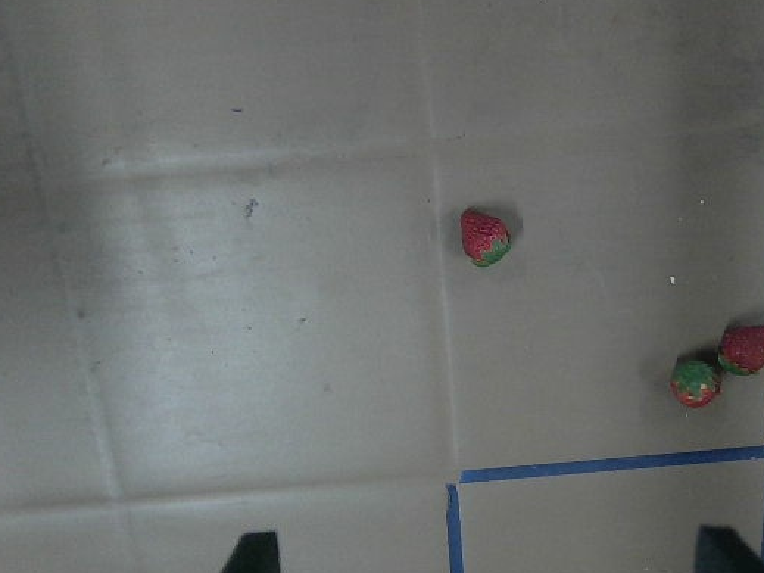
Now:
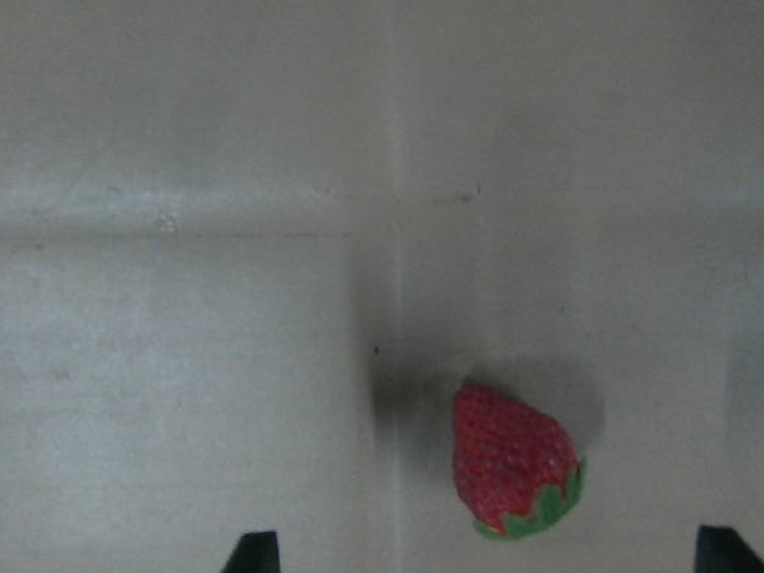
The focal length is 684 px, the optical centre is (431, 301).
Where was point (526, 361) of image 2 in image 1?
[489, 202]
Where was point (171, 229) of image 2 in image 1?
[348, 159]
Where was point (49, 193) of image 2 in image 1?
[302, 148]
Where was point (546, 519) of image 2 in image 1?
[497, 254]
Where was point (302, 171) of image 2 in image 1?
[396, 133]
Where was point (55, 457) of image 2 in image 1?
[305, 255]
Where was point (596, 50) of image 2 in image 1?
[505, 77]
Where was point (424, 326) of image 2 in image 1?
[447, 191]
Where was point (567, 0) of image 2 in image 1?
[492, 59]
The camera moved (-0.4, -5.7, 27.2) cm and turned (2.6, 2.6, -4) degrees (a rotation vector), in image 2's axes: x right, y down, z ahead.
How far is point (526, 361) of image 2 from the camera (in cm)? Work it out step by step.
In image 1: (489, 202)
Lens distortion: small
With the camera's turn undone = (489, 202) rotated by (-2.6, -2.6, 4) degrees = (463, 237)
Parallax in y = 237 - 361 = -124 px
Pixels from centre = 237 - 301 = -64 px
Depth = (focal length × move down - pixels from centre × move ahead) / parallax = (684 × (-5.7) - (-64) × 27.2) / (-124) = (-3898.8 - (-1740.8)) / (-124) = -2158 / (-124) = 17.4 cm
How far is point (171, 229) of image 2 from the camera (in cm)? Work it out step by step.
In image 1: (348, 159)
Lens distortion: small
With the camera's turn undone = (348, 159) rotated by (-2.6, -2.6, 4) degrees = (326, 184)
Parallax in x = 326 - 171 = 155 px
Pixels from centre = 326 - 431 = -105 px
Depth = (focal length × move right - pixels from centre × move ahead) / parallax = (684 × (-0.4) - (-105) × 27.2) / 155 = (-273.6 - (-2856)) / 155 = 2582.4 / 155 = 16.7 cm
